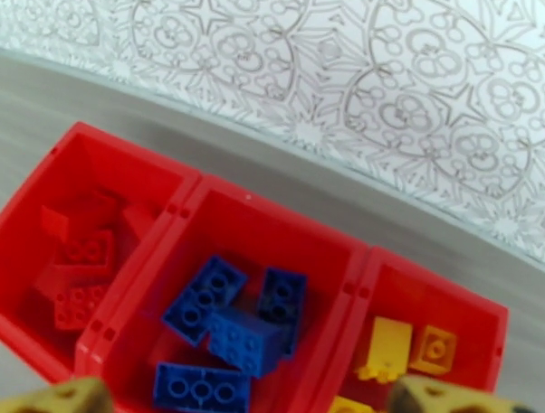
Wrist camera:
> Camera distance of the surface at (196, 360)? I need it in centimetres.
Close to 25.8 centimetres.
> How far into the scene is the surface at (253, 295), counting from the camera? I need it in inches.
About 11.2 inches from the camera.
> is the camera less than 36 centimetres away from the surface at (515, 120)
yes
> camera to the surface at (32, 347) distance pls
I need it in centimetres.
Roughly 20.6 centimetres from the viewpoint.
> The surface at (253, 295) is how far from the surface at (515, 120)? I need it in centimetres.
Somewhere around 26.6 centimetres.
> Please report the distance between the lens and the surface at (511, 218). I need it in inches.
Depth: 13.6 inches.
